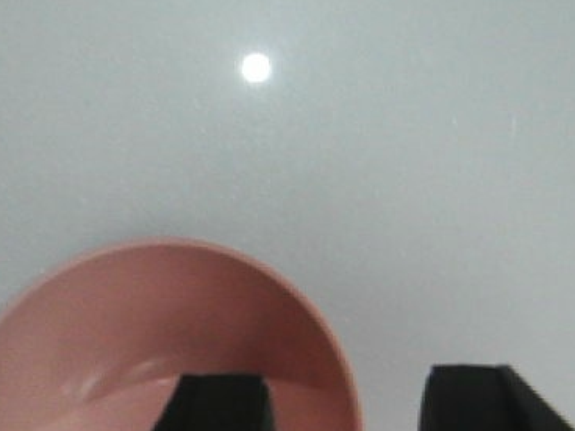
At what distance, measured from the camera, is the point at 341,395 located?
258 millimetres

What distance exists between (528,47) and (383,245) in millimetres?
120

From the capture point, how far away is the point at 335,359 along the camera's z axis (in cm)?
25.4

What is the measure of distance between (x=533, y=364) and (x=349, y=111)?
0.440 ft

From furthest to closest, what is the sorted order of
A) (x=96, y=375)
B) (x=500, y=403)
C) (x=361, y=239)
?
(x=361, y=239)
(x=96, y=375)
(x=500, y=403)

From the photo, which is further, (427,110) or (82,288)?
(427,110)

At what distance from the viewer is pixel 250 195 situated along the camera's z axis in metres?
0.330

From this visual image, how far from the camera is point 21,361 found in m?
0.265

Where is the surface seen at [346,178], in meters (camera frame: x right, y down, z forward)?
(0.025, -0.016, 0.332)

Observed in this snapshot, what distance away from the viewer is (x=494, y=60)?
1.154 feet

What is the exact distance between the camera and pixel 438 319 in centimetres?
31.0

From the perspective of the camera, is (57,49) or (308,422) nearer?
(308,422)

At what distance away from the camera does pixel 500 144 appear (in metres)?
0.337

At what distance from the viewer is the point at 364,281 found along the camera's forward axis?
0.315 m

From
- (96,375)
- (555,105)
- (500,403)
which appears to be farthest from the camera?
(555,105)

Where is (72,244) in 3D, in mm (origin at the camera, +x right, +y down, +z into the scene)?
(-89, 12, 327)

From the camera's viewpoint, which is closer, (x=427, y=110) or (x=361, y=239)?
(x=361, y=239)

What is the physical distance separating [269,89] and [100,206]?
9.1cm

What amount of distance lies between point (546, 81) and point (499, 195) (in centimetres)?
6.2

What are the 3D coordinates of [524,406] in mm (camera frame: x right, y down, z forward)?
(31, 25, 99)

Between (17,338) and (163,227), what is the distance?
83 millimetres

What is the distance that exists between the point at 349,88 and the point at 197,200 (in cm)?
8.6

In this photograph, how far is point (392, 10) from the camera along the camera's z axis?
36.3 cm
